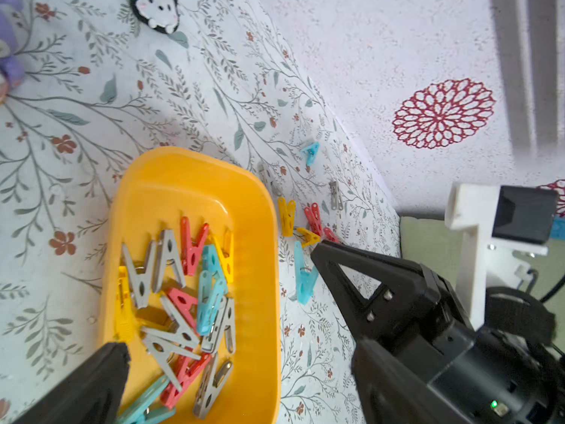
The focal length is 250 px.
How far do you reckon the spot at pixel [3, 121] is from the spot at pixel [291, 106], in mm? Format: JSON -> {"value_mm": 392}
How far would I have to move to get from the spot at pixel [254, 329] to the spot at pixel [208, 287] in a straight line, in mm? Format: JSON -> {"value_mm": 67}
From this vantage point, how far off is the spot at pixel [291, 106], in mm? Format: JSON -> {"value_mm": 462}
